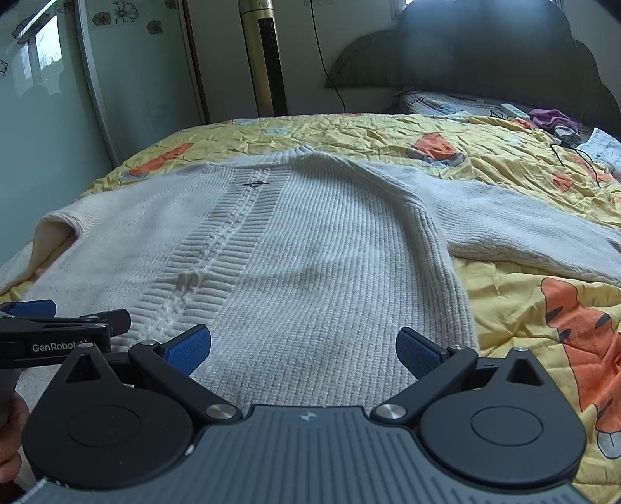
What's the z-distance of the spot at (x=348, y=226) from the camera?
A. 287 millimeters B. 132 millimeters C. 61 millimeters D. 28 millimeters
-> A.
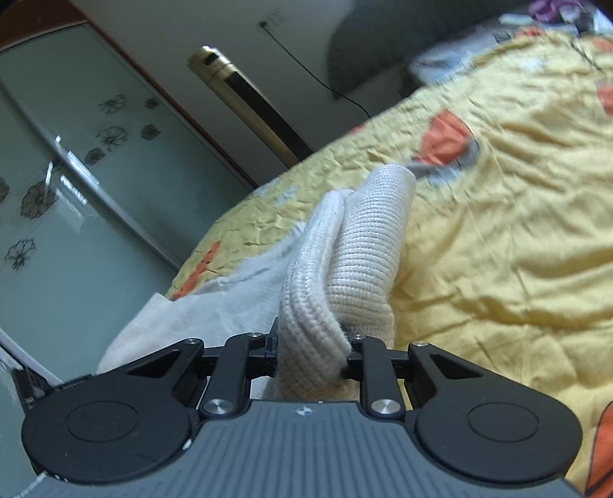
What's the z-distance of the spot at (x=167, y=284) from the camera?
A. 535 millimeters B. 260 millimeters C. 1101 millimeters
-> C.
